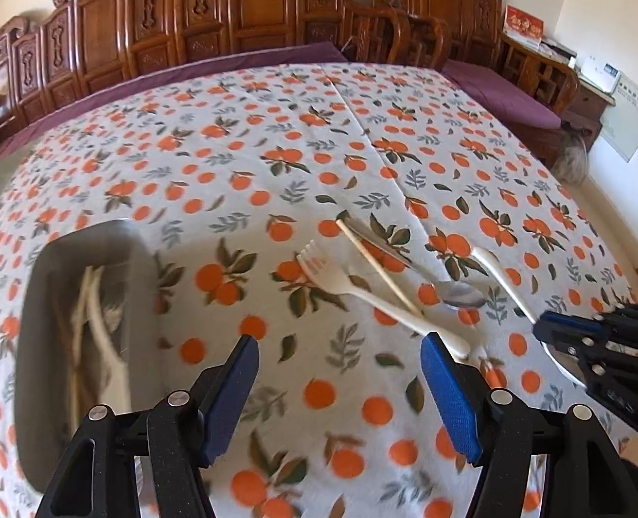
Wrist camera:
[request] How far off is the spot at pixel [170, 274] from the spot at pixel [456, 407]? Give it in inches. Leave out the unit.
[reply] 9.3
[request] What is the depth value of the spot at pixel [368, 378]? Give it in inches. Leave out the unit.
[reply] 7.6
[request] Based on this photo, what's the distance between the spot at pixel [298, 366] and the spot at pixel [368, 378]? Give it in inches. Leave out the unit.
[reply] 1.9
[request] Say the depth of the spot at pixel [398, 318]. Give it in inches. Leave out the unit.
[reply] 8.4
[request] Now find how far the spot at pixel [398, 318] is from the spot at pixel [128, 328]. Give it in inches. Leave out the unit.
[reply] 7.3
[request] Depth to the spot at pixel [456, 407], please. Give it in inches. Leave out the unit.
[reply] 3.0
